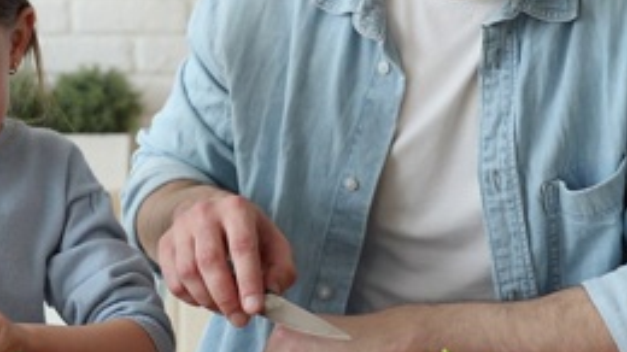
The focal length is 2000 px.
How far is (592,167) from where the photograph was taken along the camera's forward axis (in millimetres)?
2147

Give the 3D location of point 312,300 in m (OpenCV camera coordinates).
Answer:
(0.00, 0.14, 2.19)

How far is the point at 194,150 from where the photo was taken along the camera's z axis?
2.25 meters

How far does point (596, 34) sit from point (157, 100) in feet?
6.85

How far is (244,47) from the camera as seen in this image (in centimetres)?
223

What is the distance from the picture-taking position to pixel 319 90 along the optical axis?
2211mm

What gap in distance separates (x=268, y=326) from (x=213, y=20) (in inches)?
13.7

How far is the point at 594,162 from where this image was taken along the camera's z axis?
2145mm

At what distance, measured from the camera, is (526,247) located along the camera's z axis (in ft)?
7.06

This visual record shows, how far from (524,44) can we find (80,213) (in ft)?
1.68

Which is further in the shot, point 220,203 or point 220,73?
point 220,73

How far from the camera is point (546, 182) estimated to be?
2137 millimetres

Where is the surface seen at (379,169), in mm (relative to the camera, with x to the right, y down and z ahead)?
(72, -7, 2188)

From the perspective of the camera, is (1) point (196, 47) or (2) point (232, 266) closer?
(2) point (232, 266)

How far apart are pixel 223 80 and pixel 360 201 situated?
8.2 inches

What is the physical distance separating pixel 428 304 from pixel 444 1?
1.26 feet

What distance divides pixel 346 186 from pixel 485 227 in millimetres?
158

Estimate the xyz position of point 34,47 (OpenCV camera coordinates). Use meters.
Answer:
(-0.31, -0.14, 2.21)

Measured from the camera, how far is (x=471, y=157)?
219 centimetres

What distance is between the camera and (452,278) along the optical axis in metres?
2.19

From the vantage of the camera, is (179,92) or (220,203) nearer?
(220,203)
